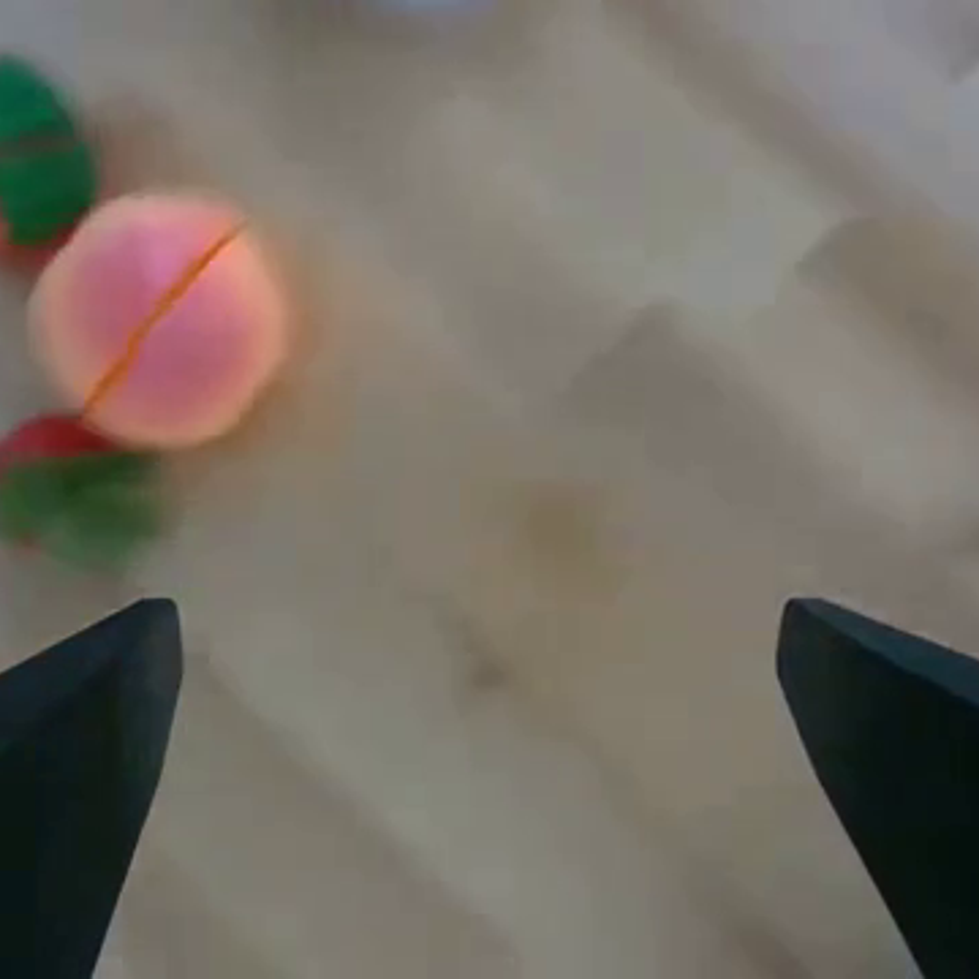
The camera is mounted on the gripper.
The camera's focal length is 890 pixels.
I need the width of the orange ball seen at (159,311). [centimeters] 5.0 centimetres
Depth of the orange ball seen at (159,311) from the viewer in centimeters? 17.1 centimetres
